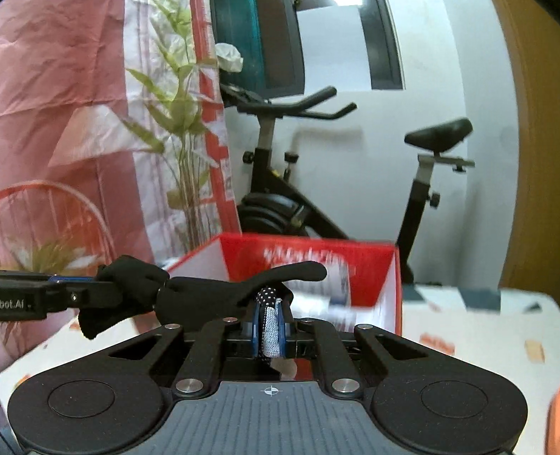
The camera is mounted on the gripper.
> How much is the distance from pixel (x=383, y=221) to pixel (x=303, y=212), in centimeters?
40.8 centimetres.
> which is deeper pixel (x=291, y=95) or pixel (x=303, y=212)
Pixel (x=291, y=95).
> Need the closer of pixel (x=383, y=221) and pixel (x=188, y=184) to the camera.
Pixel (x=188, y=184).
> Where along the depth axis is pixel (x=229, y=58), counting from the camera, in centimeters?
118.0 centimetres.
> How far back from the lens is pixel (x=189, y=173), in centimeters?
75.3 centimetres.
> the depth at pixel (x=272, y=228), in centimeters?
104.0 centimetres.
